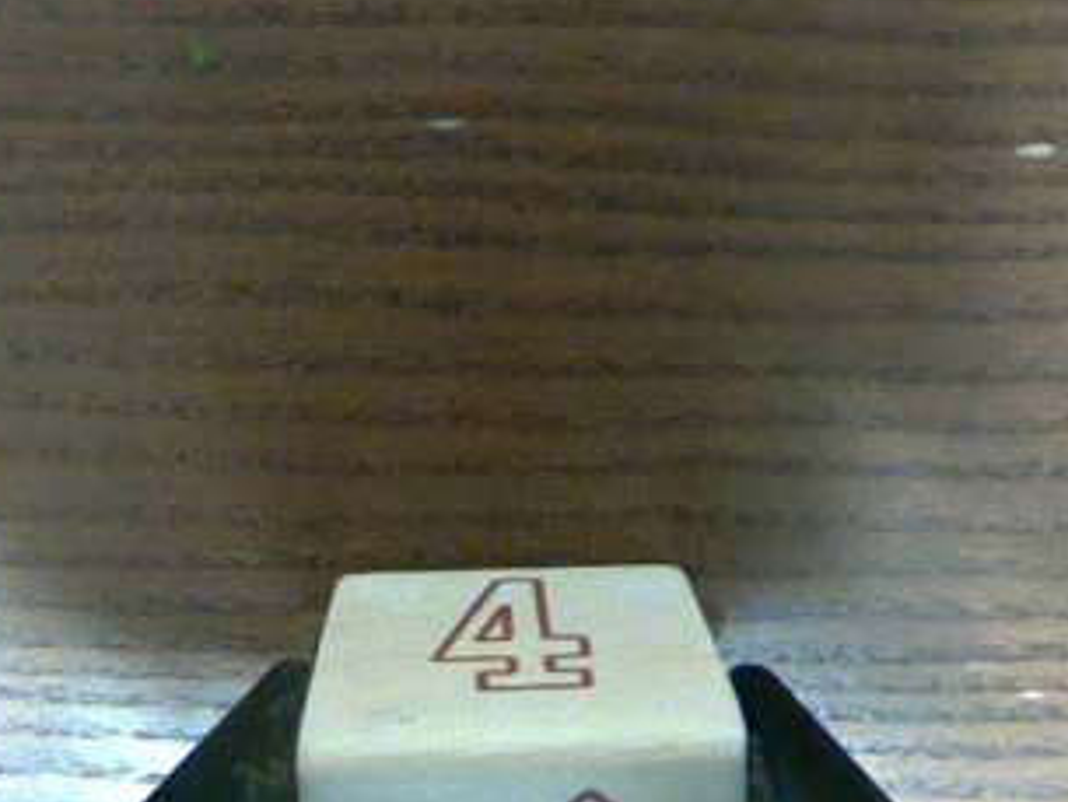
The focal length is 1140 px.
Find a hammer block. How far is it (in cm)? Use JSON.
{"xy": [523, 726], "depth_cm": 7.6}
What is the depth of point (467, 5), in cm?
9.3
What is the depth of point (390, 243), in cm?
9.7
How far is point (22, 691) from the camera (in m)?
0.104
